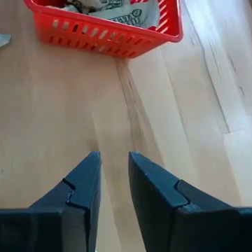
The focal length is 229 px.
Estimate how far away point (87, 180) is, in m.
0.074
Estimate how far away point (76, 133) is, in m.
0.185
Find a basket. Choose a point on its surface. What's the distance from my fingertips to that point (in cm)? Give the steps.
Where the fingertips would meet: at (120, 163), depth ≈ 10.9 cm
Basket: at (106, 31), depth ≈ 16.2 cm
Forward = object depth − fingertip depth = 16.2 − 10.9 = 5.3 cm
Right of the fingertips ≈ -0.4 cm
Down from the fingertips ≈ -8.5 cm
Total distance = √(forward² + right² + down²) = √(5.3² + (-0.4)² + (-8.5)²) = 10.0 cm
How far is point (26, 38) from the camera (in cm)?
19.0
